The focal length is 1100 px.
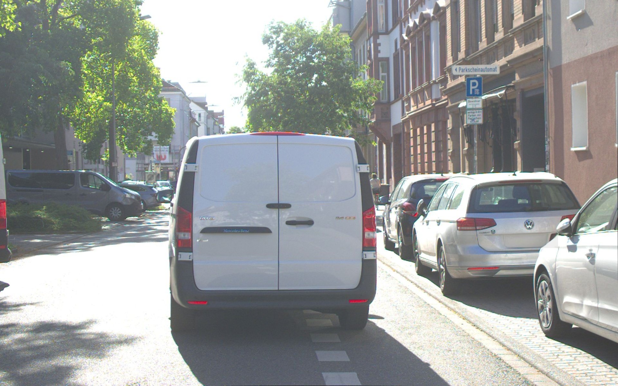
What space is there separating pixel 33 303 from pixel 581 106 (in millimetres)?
14253

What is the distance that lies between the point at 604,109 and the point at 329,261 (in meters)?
14.0

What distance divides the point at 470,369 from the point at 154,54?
44.0 m

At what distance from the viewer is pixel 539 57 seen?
26.7 m

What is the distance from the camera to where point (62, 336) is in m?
10.4

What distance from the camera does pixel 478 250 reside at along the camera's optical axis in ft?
41.6

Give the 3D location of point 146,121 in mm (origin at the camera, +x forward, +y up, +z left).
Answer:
(60363, 3678, 8755)

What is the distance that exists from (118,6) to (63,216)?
50.4 ft

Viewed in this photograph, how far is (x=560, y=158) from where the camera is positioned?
2519 cm

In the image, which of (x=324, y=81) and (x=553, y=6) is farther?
(x=324, y=81)

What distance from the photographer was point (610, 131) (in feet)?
71.1

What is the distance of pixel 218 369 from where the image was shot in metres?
8.90

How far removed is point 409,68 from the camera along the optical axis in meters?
52.9

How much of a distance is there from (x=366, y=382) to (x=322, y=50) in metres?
36.5

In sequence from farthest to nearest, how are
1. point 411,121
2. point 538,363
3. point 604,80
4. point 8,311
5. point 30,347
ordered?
point 411,121
point 604,80
point 8,311
point 30,347
point 538,363

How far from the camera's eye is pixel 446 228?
1393cm

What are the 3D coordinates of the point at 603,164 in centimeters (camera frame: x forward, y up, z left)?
(2221, 49, -598)

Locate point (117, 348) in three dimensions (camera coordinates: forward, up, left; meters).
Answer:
(9.56, -1.38, 1.64)

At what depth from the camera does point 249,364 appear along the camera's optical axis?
877cm

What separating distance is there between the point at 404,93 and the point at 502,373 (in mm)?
46894

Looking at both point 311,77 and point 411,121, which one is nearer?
point 311,77

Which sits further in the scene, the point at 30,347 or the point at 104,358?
the point at 30,347

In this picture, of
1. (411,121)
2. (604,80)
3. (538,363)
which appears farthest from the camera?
(411,121)
